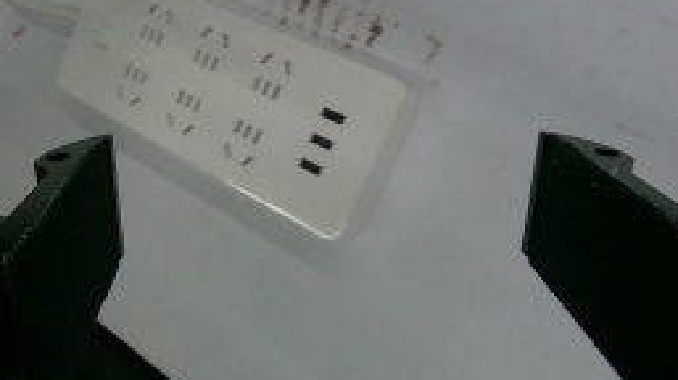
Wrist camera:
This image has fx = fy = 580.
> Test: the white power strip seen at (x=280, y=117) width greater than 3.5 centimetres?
Yes
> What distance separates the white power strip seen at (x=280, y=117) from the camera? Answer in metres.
0.298 metres
